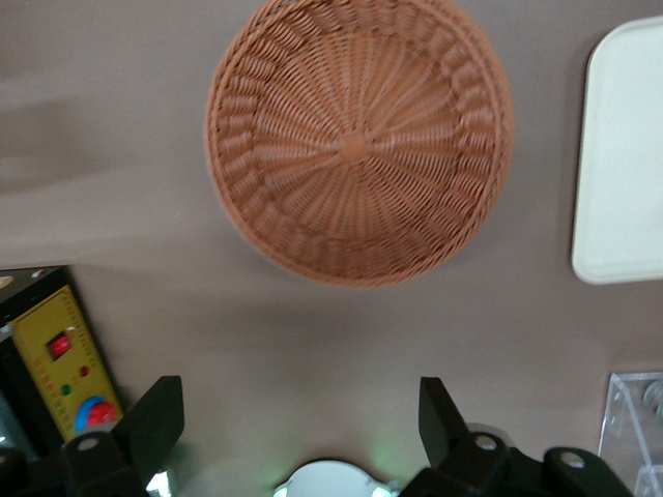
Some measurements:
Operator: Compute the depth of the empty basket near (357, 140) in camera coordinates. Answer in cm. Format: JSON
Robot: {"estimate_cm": 42.2}
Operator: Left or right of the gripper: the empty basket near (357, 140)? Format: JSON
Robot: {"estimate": "right"}
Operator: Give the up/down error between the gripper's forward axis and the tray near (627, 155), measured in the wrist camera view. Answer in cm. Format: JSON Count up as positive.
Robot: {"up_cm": 11.1}
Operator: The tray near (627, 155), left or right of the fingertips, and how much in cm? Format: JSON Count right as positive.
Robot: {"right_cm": 31.8}
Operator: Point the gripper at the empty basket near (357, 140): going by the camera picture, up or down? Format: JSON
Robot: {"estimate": "up"}
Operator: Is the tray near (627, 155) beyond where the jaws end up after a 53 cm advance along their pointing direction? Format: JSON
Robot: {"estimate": false}
